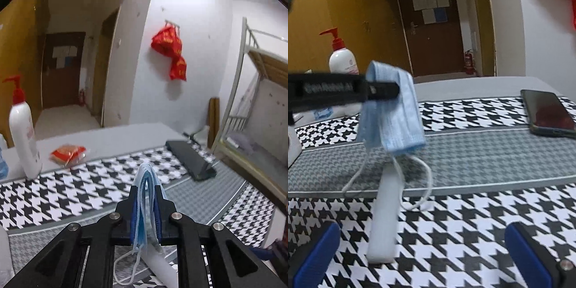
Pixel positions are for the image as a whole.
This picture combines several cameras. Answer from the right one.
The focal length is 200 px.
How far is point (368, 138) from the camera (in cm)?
19.1
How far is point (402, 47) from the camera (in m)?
3.02
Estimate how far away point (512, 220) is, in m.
0.15
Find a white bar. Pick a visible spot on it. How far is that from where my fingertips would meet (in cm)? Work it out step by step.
Where the fingertips would meet: at (423, 220), depth ≈ 12.9 cm
White bar: at (384, 224), depth ≈ 15.4 cm
Forward = object depth − fingertip depth = 15.4 − 12.9 = 2.5 cm
Right of the fingertips ≈ -3.1 cm
Down from the fingertips ≈ 1.1 cm
Total distance = √(forward² + right² + down²) = √(2.5² + (-3.1)² + 1.1²) = 4.1 cm
